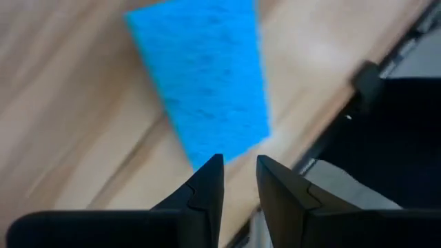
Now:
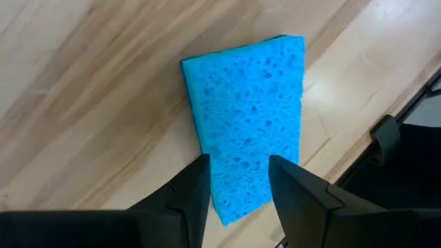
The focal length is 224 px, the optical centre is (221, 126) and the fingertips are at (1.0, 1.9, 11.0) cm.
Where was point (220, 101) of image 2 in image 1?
[171, 54]
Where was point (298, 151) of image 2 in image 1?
[269, 102]
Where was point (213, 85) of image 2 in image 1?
[161, 39]
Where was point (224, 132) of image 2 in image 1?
[181, 84]
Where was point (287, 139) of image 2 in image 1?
[253, 89]
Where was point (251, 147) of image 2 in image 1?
[215, 99]
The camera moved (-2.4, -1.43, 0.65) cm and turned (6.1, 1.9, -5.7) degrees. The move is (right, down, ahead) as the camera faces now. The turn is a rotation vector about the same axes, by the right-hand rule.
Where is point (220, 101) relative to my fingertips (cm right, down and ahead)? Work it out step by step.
In image 1: (171, 54)
Lens distortion: small
With the camera's turn undone = (171, 54) rotated by (-6.1, -1.9, 5.7) degrees = (171, 74)
Parallax in x = 171 − 220 = -49 px
Pixels from centre = 171 − 221 = -50 px
Depth = (focal length × move right − pixels from centre × move ahead) / parallax = (224 × (-2.4) − (-50) × 0.65) / (-49) = (-537.6 − (-32.5)) / (-49) = -505.1 / (-49) = 10.3 cm
Right of the camera = (x − centre x) × depth / focal length = (220 − 221) × 10.3 / 224 = 0.0 cm
Down from the camera = (y − centre y) × depth / focal length = (101 − 126) × 10.3 / 224 = -1.1 cm
Offset = (right, down, depth) − fingertips = (0.0, -1.1, 10.3) − (1.0, 1.9, 11.0) = (-1.0, -3.0, -0.7) cm
Between the fingers? no
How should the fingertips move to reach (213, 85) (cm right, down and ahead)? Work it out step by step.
In image 1: (161, 39)
Lens distortion: small
With the camera's turn undone = (161, 39) rotated by (-6.1, -1.9, 5.7) degrees = (163, 59)
Parallax in x = 163 − 213 = -50 px
Pixels from centre = 163 − 221 = -58 px
Depth = (focal length × move right − pixels from centre × move ahead) / parallax = (224 × (-2.4) − (-58) × 0.65) / (-50) = (-537.6 − (-37.7)) / (-50) = -499.9 / (-50) = 10.0 cm
Right of the camera = (x − centre x) × depth / focal length = (213 − 221) × 10.0 / 224 = -0.4 cm
Down from the camera = (y − centre y) × depth / focal length = (85 − 126) × 10.0 / 224 = -1.8 cm
Offset = (right, down, depth) − fingertips = (-0.4, -1.8, 10.0) − (1.0, 1.9, 11.0) = (-1.4, -3.7, -1.0) cm
Between the fingers? no
